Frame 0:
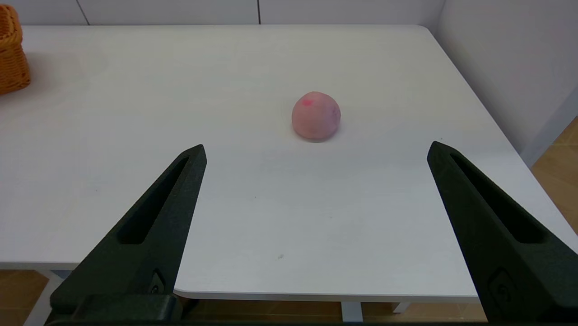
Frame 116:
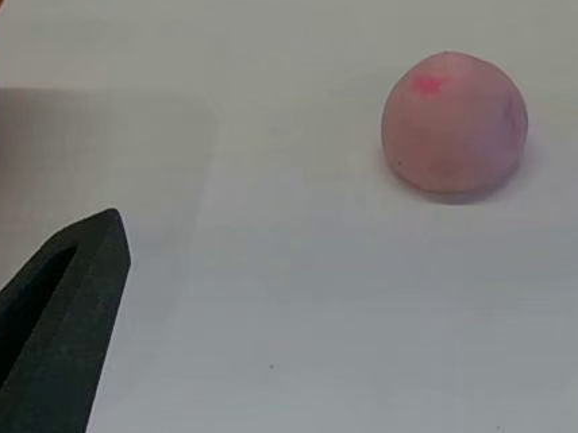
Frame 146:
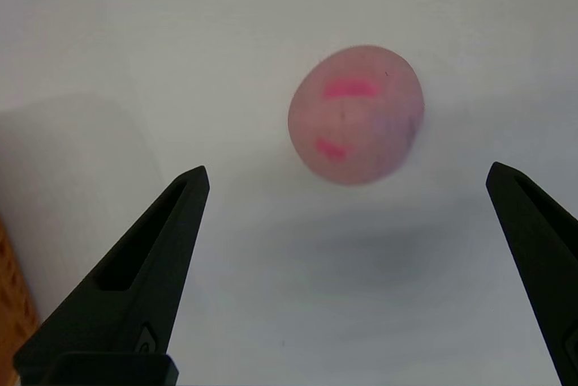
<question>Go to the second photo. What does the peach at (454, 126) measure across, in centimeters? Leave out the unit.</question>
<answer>6.1</answer>
